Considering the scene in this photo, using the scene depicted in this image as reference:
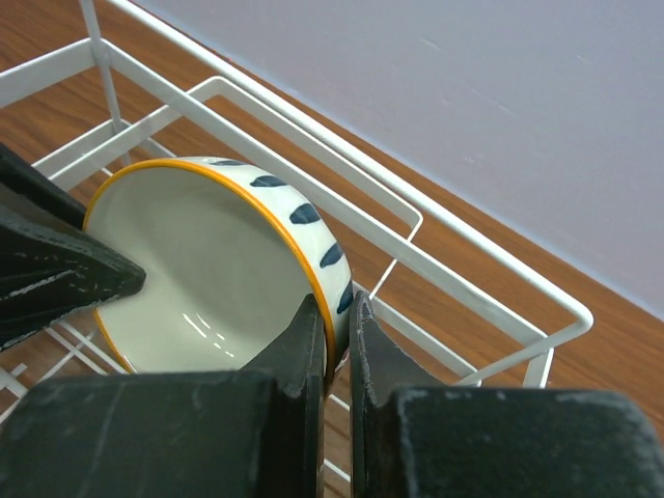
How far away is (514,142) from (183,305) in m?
0.266

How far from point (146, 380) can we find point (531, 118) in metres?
0.323

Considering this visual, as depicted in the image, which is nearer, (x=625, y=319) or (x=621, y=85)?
(x=621, y=85)

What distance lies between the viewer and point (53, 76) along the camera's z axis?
7.51 inches

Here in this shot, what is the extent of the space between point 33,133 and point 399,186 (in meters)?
0.285

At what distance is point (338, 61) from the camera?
0.337 metres

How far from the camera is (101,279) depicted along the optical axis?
0.497 ft

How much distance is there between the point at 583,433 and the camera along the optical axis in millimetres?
31

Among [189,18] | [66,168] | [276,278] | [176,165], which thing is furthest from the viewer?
[189,18]

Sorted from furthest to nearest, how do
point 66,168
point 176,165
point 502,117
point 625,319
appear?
1. point 625,319
2. point 502,117
3. point 66,168
4. point 176,165

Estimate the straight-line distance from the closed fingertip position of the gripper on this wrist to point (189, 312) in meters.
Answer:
0.075

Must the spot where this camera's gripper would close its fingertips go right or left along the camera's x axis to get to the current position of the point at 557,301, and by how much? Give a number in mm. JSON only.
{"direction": "right", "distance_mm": 79}

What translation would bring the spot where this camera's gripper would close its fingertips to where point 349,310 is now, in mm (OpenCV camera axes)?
(4, 0, -14)

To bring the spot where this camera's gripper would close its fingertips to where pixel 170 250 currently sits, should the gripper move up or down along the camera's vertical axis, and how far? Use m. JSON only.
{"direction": "up", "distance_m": 0.020}

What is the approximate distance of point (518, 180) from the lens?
33.1 cm

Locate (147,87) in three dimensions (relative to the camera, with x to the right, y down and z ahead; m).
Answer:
(-0.093, -0.081, 0.195)

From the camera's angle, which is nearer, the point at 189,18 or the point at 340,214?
the point at 340,214

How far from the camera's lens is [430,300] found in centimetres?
30.0

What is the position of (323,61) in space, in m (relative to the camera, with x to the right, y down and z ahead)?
(-0.014, -0.164, 0.343)

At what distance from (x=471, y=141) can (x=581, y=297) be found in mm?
159

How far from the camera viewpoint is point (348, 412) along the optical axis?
244 mm

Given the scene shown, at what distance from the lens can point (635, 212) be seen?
11.95 inches

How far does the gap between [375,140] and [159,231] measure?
0.247m

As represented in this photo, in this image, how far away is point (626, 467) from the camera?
0.096ft

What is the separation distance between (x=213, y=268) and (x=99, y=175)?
169mm

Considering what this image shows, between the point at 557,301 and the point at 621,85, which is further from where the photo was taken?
the point at 621,85

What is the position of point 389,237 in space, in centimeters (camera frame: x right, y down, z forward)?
(2.2, -0.8, 18.0)
